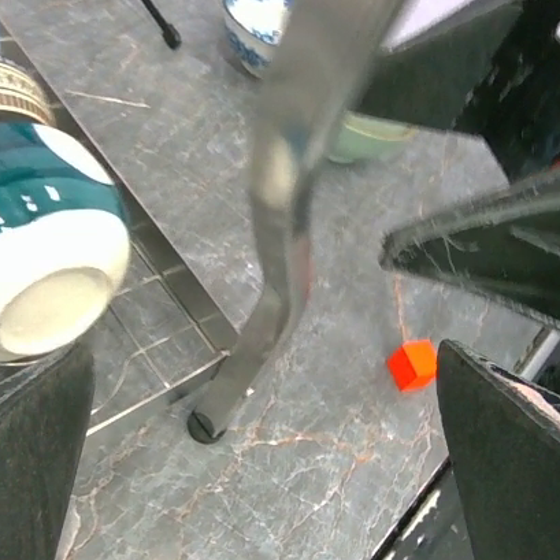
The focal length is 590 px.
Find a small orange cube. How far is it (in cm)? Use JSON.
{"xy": [412, 364], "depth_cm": 40.6}
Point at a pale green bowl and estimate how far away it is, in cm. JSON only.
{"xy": [371, 137], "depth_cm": 49.8}
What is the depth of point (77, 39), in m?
0.534
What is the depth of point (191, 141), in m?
0.503
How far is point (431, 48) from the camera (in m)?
0.220
